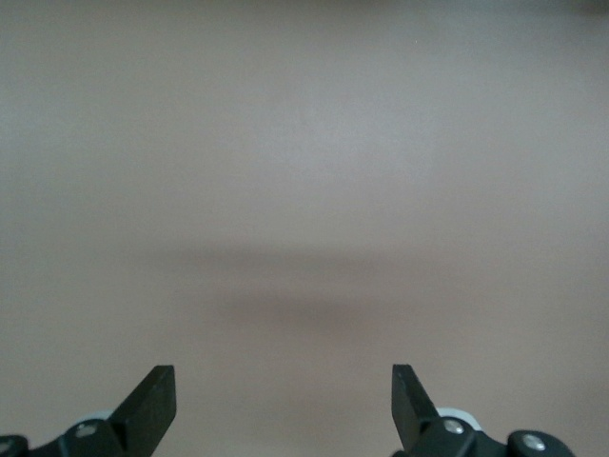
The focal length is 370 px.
camera range to the spot at (116, 69)	0.526 meters
depth at the spot at (156, 430)	0.133 meters
real distance the spot at (54, 418) to the spot at (187, 58)	0.599 meters
the spot at (382, 101) distance to camera	0.528 meters
